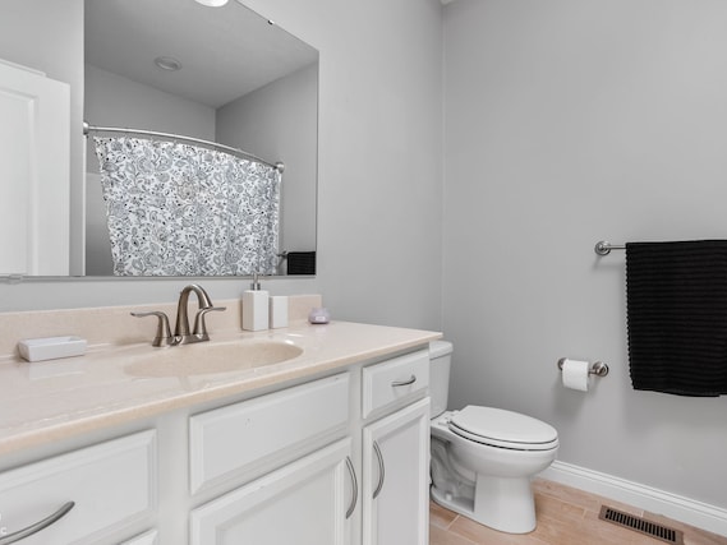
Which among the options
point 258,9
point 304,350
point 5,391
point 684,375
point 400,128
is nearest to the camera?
point 5,391

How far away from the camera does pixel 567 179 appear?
6.61 feet

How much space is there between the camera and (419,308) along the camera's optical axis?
223 centimetres

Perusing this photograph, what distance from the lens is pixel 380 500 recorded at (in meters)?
1.11

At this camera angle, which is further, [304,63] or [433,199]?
[433,199]

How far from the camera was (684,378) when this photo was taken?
5.47 ft

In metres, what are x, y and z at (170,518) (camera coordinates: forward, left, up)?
(0.64, 0.31, -0.39)

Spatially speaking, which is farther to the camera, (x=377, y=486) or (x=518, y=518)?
(x=518, y=518)

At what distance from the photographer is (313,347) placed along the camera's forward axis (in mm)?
1059

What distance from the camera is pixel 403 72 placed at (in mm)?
2113

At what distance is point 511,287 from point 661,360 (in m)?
0.71

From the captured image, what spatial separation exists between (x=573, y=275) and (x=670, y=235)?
0.42 meters

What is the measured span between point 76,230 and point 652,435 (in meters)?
2.34

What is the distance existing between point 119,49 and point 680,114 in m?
2.15

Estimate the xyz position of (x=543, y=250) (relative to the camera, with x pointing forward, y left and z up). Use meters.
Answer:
(2.08, -0.93, 0.11)

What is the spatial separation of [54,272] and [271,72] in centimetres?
99

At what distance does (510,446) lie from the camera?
1568mm

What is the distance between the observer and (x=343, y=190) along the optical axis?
175 centimetres

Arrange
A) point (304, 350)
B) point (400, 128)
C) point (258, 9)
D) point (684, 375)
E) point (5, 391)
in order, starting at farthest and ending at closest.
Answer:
1. point (400, 128)
2. point (684, 375)
3. point (258, 9)
4. point (304, 350)
5. point (5, 391)

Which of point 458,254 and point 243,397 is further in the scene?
point 458,254

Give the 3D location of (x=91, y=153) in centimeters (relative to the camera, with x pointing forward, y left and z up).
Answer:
(103, 71, 31)

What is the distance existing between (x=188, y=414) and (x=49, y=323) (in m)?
0.54

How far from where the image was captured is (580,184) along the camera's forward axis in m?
1.98
